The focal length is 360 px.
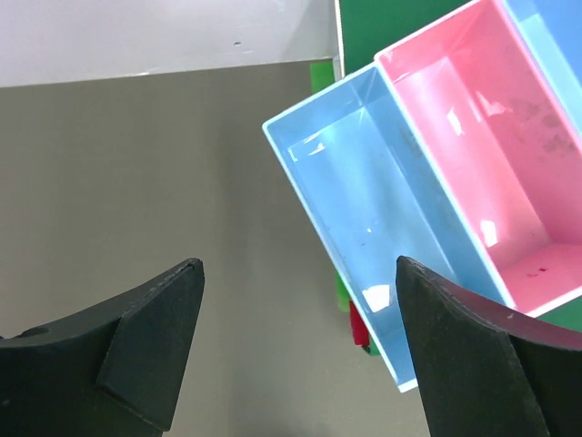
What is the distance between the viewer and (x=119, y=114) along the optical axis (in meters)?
0.38

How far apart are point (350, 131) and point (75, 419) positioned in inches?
9.12

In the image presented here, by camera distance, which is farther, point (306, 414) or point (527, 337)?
point (306, 414)

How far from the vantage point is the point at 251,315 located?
13.75 inches

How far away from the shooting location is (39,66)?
0.36 metres

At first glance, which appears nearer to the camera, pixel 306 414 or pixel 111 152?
pixel 306 414

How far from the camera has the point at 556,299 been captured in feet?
0.60

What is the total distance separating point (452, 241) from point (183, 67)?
32.2cm

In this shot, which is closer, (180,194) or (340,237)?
(340,237)

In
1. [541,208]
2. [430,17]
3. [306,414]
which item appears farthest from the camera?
[306,414]

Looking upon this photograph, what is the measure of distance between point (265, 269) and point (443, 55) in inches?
9.35

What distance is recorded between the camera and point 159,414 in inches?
4.11

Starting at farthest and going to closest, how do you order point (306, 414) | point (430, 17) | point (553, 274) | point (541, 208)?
point (306, 414) > point (430, 17) > point (541, 208) > point (553, 274)

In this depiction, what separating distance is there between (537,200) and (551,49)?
111 mm

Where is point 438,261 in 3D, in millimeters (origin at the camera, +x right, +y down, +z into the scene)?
(99, 29, 245)

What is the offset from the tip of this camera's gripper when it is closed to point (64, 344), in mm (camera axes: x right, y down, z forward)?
(-43, 3, -86)

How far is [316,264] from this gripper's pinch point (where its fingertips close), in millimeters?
206

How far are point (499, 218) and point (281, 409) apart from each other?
10.11 inches

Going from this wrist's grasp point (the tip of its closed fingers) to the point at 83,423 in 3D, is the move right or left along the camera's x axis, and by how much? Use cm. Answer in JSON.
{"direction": "left", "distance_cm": 4.4}

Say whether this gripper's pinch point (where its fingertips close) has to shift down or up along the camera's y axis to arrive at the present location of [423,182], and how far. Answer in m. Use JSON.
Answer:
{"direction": "up", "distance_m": 0.042}

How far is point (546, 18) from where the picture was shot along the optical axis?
250 mm

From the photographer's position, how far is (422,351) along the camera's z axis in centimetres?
11.6

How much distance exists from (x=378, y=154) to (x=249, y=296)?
0.19 metres

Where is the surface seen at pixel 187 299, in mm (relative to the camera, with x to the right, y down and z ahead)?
(-39, 29, 129)

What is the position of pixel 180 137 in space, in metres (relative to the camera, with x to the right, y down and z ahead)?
(-0.122, -0.087, 0.374)

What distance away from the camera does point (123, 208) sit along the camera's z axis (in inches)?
14.49

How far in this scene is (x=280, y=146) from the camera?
222mm
